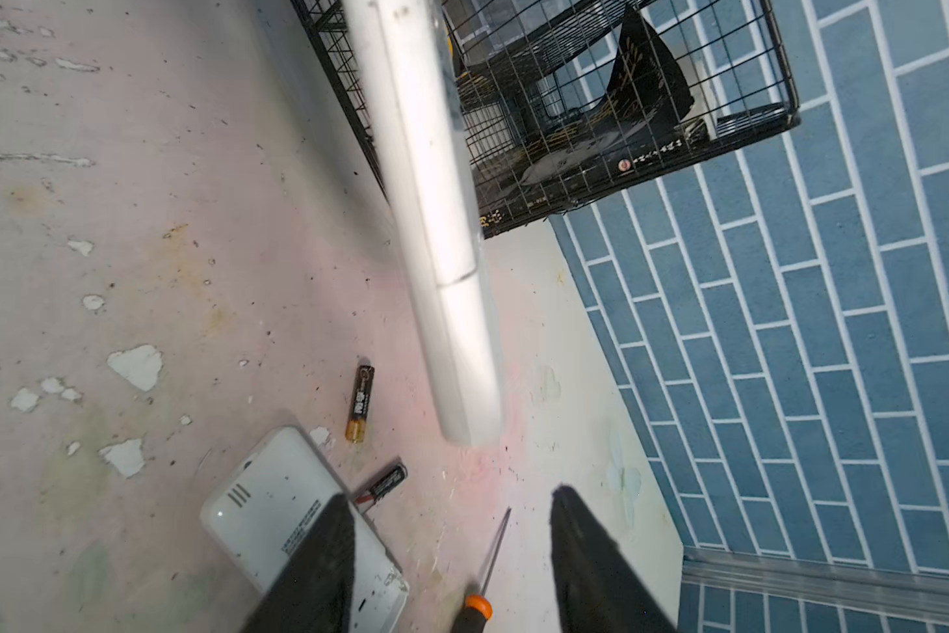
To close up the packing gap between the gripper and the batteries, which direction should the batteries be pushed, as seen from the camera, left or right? right
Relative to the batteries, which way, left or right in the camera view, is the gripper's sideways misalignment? right
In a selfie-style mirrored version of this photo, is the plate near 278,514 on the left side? no
